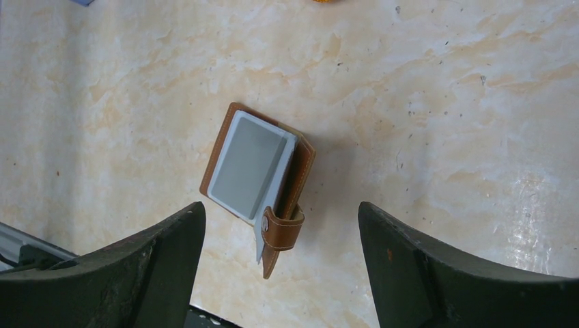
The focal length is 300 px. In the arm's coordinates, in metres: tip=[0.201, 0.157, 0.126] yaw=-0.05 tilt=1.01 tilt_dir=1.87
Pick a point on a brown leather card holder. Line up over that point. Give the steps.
Brown leather card holder: at (282, 222)
Spot straight below the gripper: (348, 197)
Error right in the picture ≈ -0.022 m
Error up in the picture ≈ -0.014 m
Picture right, in the arm's axes = (cos(yaw), sin(yaw)) = (cos(-0.05), sin(-0.05)) = (0.999, -0.050)
Picture up, in the arm's axes = (-sin(yaw), cos(yaw)) = (0.050, 0.999)
Move = error right · picture right + error up · picture up = -0.022 · (0.999, -0.050) + (-0.014) · (0.050, 0.999) = (-0.023, -0.013) m
New position = tip + move = (0.201, 0.157) + (-0.023, -0.013) = (0.178, 0.144) m
Distance to move = √((-0.023)² + (-0.013)²) = 0.026 m
Lined up before moving (within 0.02 m)? 0.026 ≥ 0.02, so no
